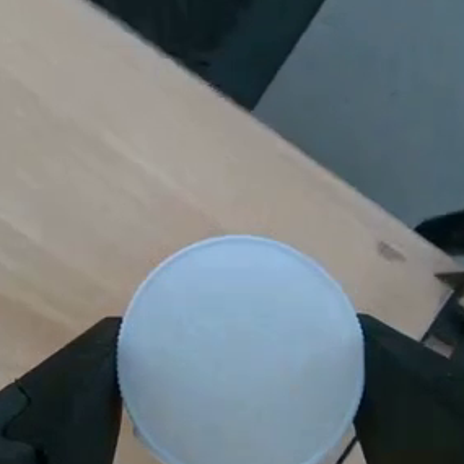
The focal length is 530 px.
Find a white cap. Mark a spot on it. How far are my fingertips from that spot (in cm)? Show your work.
Where the fingertips would meet: at (230, 341), depth ≈ 10.9 cm
White cap: at (240, 337), depth ≈ 9.2 cm
Forward = object depth − fingertip depth = 9.2 − 10.9 = -1.7 cm
Right of the fingertips ≈ 0.0 cm
Down from the fingertips ≈ -0.4 cm
Distance = √(forward² + right² + down²) = √((-1.7)² + 0.0² + (-0.4)²) = 1.7 cm
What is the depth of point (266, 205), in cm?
16.0
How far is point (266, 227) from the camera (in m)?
0.160
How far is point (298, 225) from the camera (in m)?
0.161
